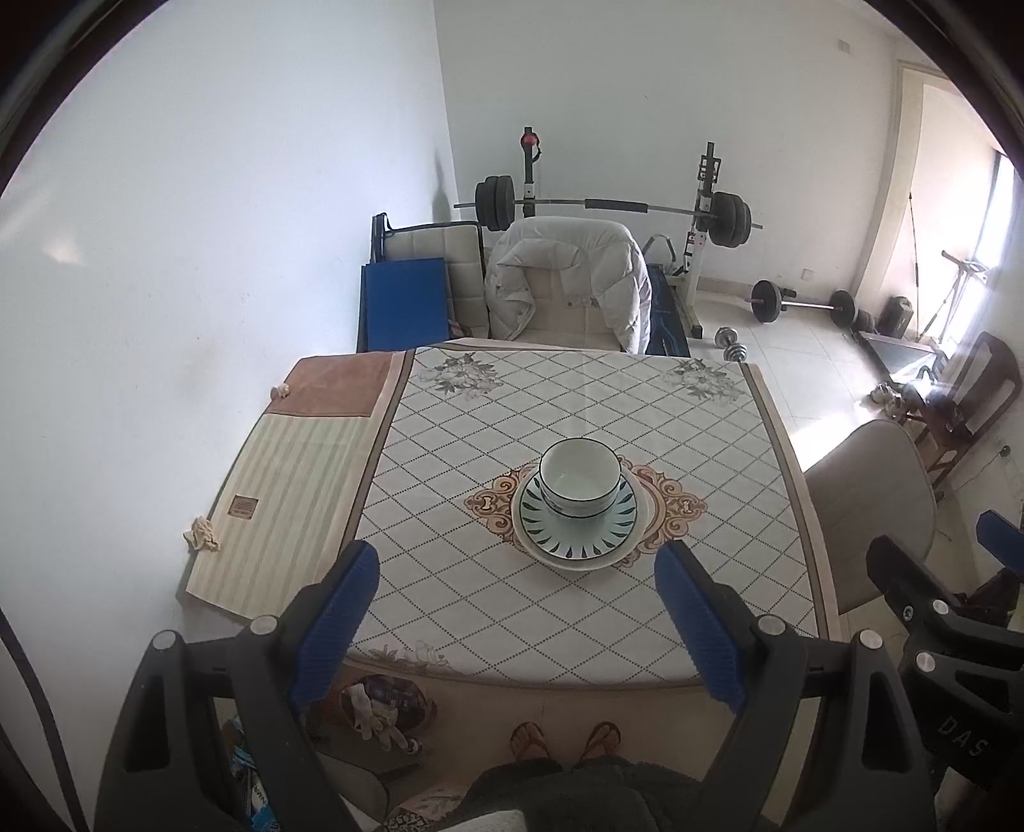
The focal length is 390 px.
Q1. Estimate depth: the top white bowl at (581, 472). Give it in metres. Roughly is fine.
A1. About 0.56 metres.

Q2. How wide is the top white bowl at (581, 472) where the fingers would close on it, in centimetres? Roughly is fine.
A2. About 11 centimetres.

